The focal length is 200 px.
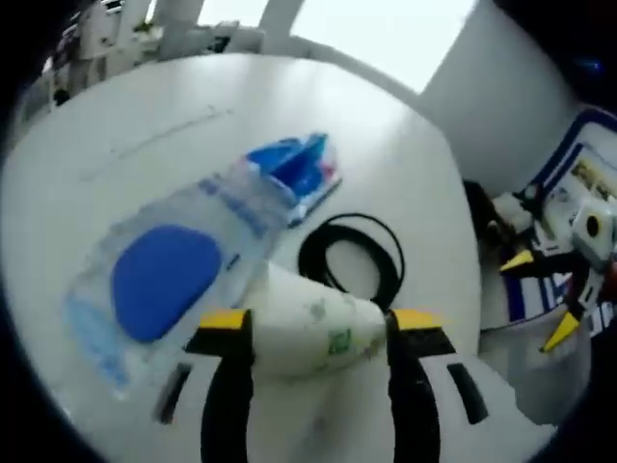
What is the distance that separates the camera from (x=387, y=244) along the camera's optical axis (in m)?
0.247

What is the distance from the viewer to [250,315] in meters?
0.093

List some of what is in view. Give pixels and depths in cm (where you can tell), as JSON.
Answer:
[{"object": "round white table", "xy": [145, 125]}, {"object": "white paper cup", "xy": [308, 333], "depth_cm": 9.5}, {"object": "blue packet", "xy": [289, 164], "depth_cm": 20.8}, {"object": "blue disc", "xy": [164, 280], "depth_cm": 11.4}, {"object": "coiled black cable", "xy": [349, 260]}]

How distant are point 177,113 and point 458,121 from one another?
90.86 inches

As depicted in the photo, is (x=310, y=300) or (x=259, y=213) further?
(x=259, y=213)

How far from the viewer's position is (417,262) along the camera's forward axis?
0.250m

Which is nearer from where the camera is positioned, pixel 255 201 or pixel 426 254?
pixel 255 201

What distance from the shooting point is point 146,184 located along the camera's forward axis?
161 mm

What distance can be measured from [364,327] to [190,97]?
1.536ft

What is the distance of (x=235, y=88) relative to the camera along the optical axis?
1.251ft

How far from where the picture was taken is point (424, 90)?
151.9 centimetres

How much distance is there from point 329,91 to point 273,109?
0.383m

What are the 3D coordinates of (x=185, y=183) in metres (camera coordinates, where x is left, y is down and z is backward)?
(0.141, -0.047, -0.184)

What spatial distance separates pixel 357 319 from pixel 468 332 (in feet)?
0.790

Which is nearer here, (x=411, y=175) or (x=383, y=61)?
(x=411, y=175)

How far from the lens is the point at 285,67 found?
707 mm

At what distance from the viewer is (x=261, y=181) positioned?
182mm

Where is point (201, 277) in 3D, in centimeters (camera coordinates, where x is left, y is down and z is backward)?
(8.5, 3.7, -13.1)
